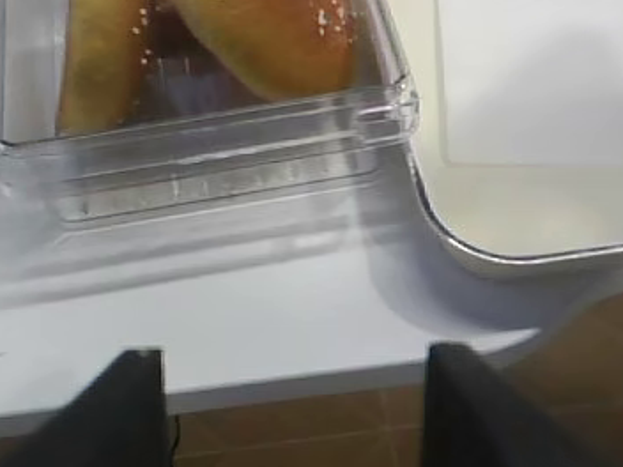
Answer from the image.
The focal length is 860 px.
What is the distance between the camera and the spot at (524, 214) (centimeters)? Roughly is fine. 31 cm.
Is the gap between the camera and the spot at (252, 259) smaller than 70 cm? Yep.
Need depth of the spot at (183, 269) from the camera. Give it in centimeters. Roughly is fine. 30 cm.
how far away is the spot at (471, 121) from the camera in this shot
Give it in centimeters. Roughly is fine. 34 cm.
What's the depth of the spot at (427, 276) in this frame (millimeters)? 297 mm.
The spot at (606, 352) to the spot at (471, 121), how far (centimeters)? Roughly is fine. 89 cm.
